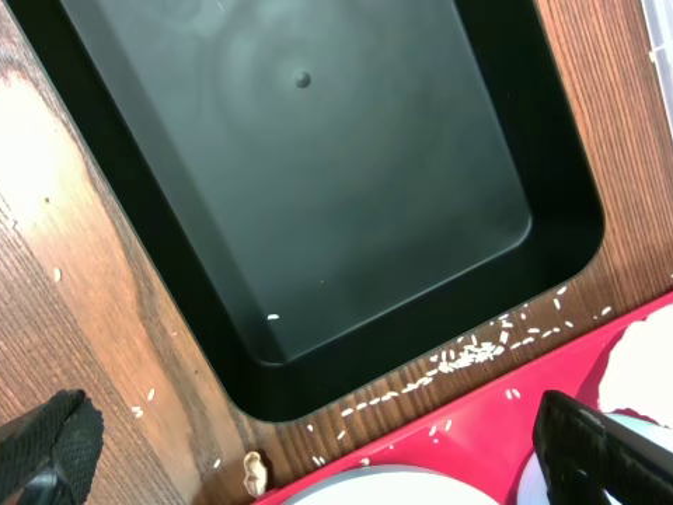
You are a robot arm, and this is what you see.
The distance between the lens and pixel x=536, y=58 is 198mm.
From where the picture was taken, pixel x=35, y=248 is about 208mm away.
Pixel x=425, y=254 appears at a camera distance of 240mm.
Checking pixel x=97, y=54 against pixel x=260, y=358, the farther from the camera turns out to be pixel x=260, y=358.
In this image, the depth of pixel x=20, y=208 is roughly 204mm.
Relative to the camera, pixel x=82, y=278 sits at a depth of 214mm.
